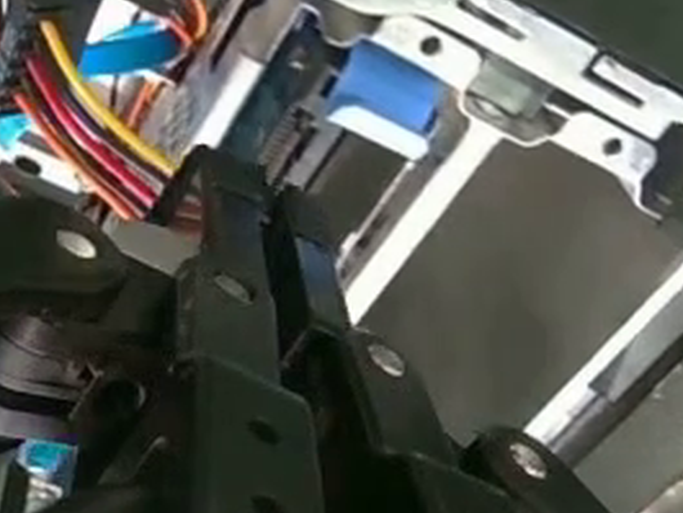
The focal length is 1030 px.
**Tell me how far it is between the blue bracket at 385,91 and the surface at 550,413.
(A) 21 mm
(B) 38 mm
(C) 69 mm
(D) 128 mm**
C

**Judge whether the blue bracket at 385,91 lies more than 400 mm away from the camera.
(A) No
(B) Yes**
A

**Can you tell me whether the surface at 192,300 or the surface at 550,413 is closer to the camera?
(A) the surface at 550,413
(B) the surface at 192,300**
B

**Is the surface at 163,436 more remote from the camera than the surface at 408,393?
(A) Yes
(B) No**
B

